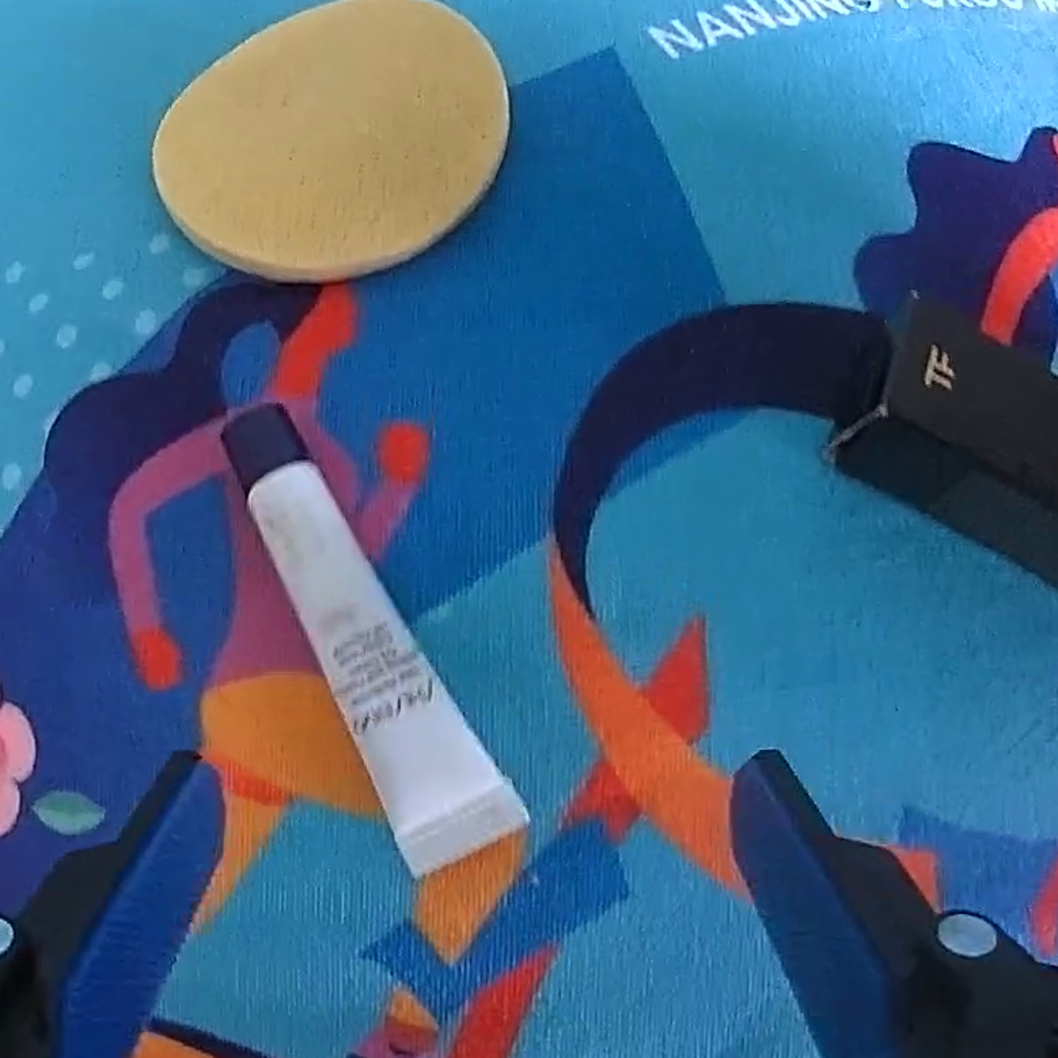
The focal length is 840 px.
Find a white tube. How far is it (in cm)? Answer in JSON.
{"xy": [359, 656], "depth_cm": 13.1}
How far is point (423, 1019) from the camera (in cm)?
12.6
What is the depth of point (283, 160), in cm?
14.7
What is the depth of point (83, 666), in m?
0.140
